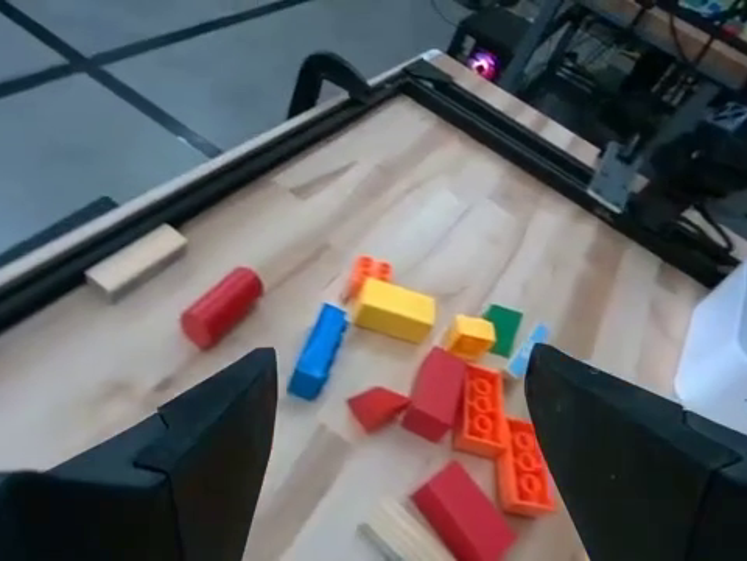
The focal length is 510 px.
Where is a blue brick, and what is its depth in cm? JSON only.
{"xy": [312, 371], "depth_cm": 34.2}
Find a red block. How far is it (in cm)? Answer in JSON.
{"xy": [221, 306], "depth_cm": 35.8}
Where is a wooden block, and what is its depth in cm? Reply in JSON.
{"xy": [139, 262], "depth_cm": 37.4}
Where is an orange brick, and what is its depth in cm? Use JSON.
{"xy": [481, 435], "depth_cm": 36.7}
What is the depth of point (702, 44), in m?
1.63
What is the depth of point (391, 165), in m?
0.58
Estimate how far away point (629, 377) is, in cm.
48.1
